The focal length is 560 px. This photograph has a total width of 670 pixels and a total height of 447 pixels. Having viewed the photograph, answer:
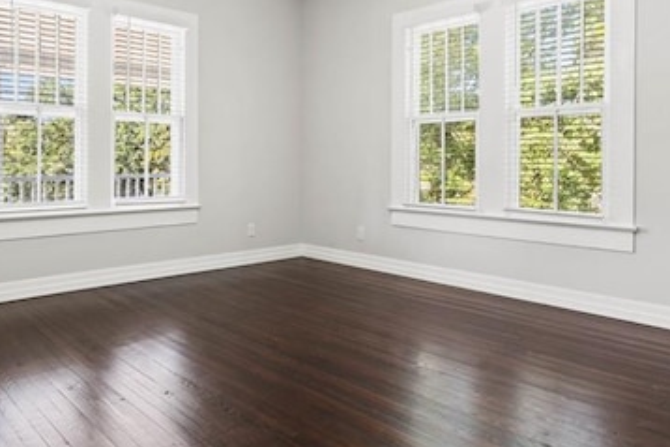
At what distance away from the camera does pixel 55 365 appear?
9.43 feet

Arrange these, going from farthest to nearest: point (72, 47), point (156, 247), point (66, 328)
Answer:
point (156, 247) > point (72, 47) > point (66, 328)

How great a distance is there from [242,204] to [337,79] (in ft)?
5.41

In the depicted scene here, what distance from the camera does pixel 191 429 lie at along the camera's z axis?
2295 mm

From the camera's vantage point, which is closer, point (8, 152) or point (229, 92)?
point (8, 152)

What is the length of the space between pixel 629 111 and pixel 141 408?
3.57 meters

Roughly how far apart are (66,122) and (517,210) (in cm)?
369

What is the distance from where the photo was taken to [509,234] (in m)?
4.71

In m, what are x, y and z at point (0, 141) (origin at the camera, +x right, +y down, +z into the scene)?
(-2.53, -0.61, 3.93)

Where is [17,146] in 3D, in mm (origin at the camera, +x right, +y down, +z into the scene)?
(-2449, -583, 4028)

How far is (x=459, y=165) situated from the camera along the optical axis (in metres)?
5.04

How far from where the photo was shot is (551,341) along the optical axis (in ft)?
11.9

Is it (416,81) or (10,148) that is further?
(416,81)

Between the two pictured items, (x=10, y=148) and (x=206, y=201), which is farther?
(x=206, y=201)

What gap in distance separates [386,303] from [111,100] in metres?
2.80

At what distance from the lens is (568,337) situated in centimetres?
372

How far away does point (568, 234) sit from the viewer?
14.4ft

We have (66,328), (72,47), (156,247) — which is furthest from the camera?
(156,247)

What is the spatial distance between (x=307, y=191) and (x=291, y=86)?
1171mm

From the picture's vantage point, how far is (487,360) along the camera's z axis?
10.7 ft

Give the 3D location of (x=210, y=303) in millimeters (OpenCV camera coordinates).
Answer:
(-937, 589, 4183)

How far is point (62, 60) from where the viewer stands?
420cm

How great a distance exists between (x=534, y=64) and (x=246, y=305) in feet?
9.42
